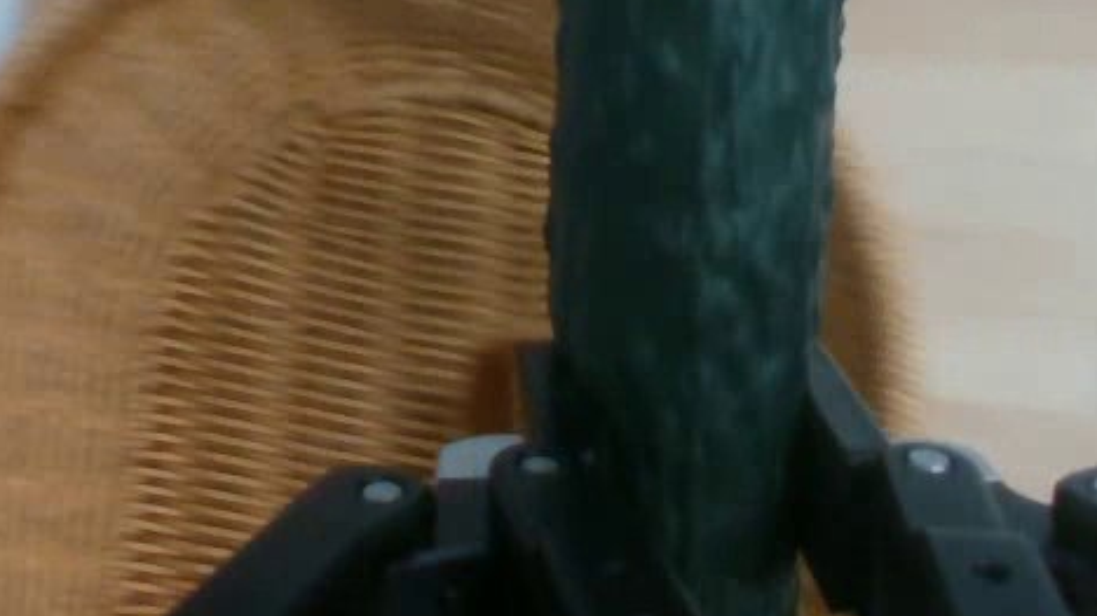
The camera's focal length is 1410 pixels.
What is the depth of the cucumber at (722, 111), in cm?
15.0
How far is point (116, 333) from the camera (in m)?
0.416
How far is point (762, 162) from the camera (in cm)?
14.7
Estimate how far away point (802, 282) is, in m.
0.152
